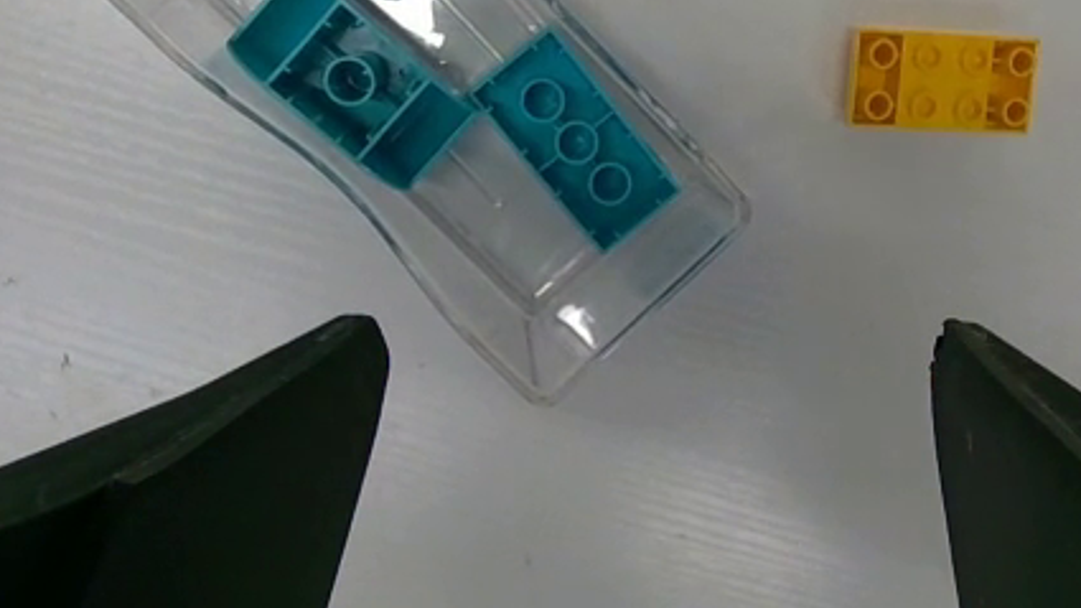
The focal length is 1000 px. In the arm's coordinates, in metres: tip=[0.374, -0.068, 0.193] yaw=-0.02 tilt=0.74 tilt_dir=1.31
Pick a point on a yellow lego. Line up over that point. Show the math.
Yellow lego: pixel (916, 82)
Going straight down, the gripper lands at: (544, 197)
Error right in the image ≈ 0.118 m
Error up in the image ≈ 0.034 m
Image right, in the arm's axes = (cos(yaw), sin(yaw)) = (cos(-0.02), sin(-0.02)) = (1.000, -0.020)
Image up, in the arm's axes = (-sin(yaw), cos(yaw)) = (0.020, 1.000)
Move = error right × image right + error up × image up = 0.118 × (1.000, -0.020) + 0.034 × (0.020, 1.000) = (0.119, 0.032) m
Target = tip + move = (0.374, -0.068) + (0.119, 0.032) = (0.493, -0.036) m
Length of the move = √(0.119² + 0.032²) = 0.123 m
Lined up to begin with (within 0.02 m)? 0.123 ≥ 0.02, so no
